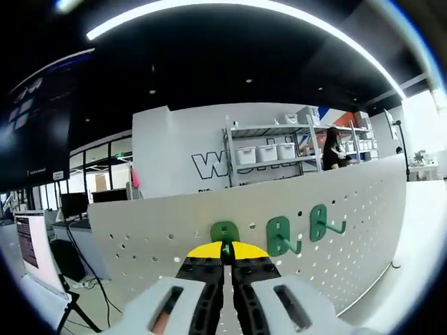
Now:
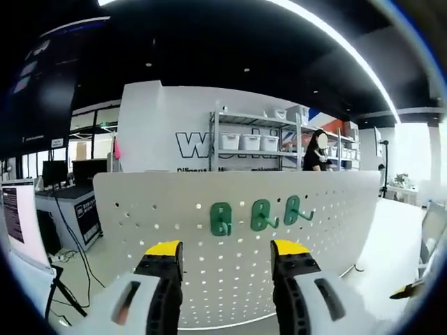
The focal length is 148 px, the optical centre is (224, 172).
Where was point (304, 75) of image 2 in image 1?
[305, 73]
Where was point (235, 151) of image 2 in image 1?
[253, 165]
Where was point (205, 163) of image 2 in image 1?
[226, 181]
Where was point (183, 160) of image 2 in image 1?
[203, 182]
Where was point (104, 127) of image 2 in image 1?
[120, 158]
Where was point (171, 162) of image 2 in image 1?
[191, 185]
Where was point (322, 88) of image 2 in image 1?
[326, 84]
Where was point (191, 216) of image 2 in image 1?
[190, 245]
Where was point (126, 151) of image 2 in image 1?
[143, 179]
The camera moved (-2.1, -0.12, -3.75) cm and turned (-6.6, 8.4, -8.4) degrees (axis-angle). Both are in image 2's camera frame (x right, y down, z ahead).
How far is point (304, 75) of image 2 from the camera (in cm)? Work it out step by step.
Same point in image 1: (305, 73)
Lens distortion: too large to triangulate
Depth ≈ 200.1 cm
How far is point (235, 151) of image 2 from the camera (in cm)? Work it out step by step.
Same point in image 1: (253, 165)
Lens distortion: small
Corrected for the turn = (253, 165) rotated by (6.6, -8.4, 8.4) degrees = (233, 151)
Shift in x = 233 − 235 = -2 px, too small to triangulate
Depth ≈ 218.0 cm
